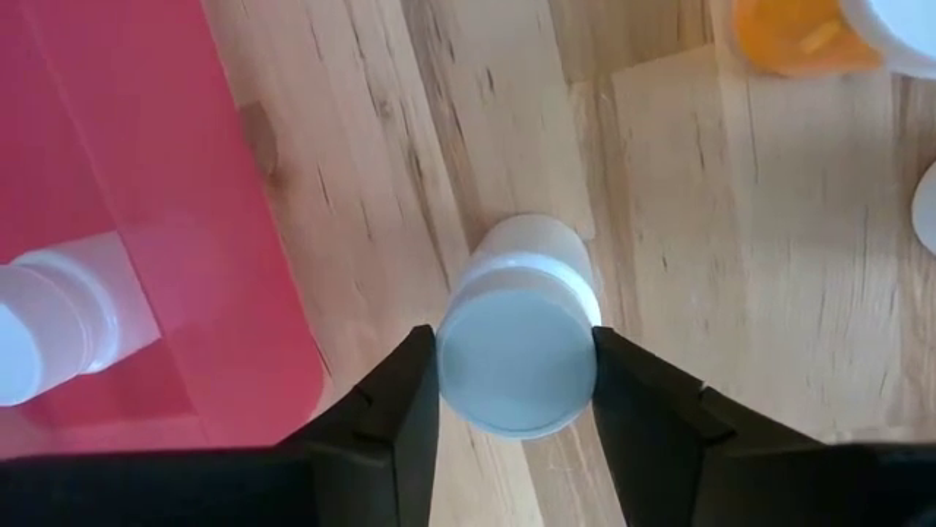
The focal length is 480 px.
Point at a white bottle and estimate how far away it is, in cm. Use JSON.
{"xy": [519, 344], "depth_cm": 9.8}
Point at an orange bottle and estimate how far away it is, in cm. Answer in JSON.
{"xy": [796, 35], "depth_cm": 11.8}
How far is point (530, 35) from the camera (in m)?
0.14
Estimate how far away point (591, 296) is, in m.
0.11
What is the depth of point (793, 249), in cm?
15.0
